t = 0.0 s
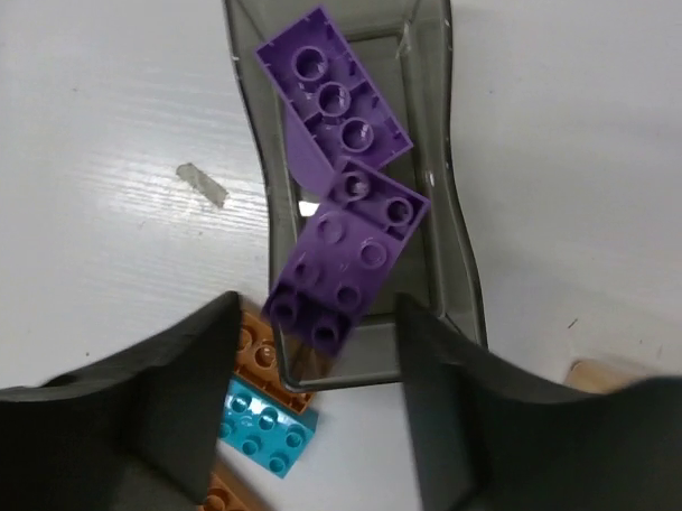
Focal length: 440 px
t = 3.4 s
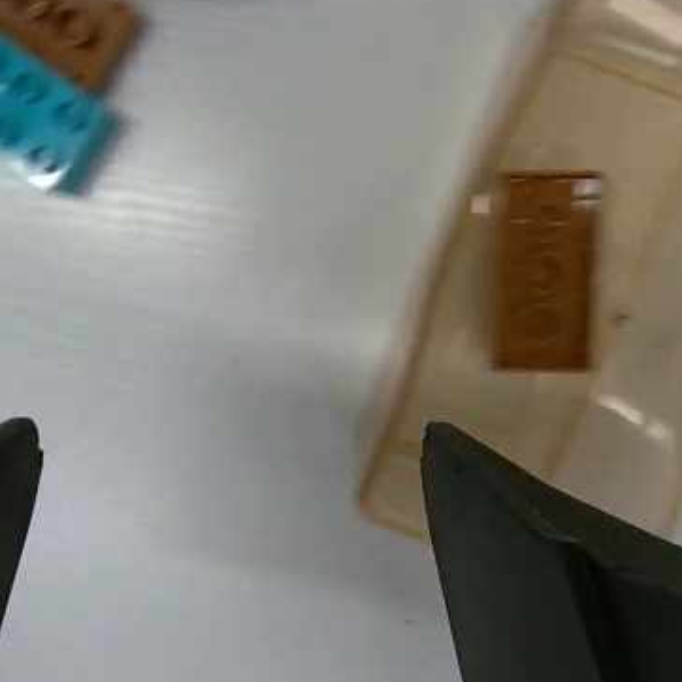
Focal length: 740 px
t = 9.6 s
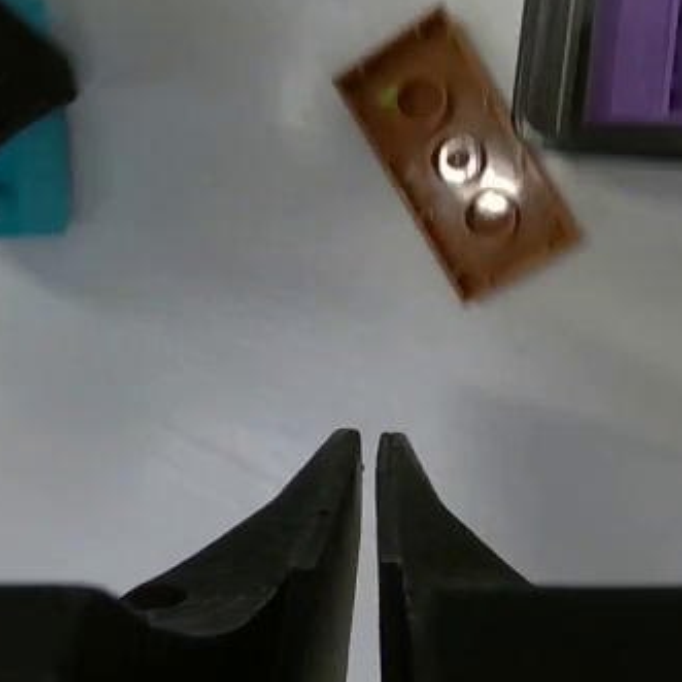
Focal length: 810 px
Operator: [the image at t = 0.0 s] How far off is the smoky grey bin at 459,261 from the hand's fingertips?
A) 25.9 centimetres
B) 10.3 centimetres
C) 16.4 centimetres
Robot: B
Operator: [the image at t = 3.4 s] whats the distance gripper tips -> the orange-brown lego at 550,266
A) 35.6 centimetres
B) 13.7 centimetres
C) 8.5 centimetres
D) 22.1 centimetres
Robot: B
